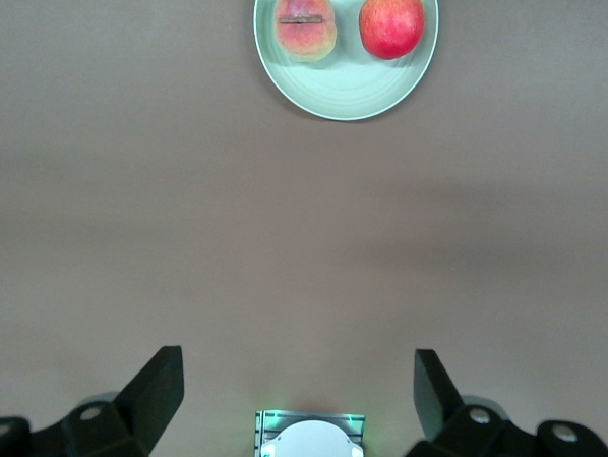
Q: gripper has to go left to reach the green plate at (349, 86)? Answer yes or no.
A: no
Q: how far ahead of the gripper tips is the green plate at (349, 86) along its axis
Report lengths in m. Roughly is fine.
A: 0.38 m
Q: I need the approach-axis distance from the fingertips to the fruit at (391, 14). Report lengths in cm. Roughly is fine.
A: 30 cm
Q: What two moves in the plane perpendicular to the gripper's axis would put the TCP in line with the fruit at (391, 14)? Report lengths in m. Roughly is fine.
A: 0.09 m to the right; 0.25 m up
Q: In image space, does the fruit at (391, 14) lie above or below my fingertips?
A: above
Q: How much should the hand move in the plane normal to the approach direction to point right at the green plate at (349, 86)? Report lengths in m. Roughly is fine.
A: 0.04 m to the right; 0.19 m up
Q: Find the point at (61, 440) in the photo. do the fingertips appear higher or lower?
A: higher
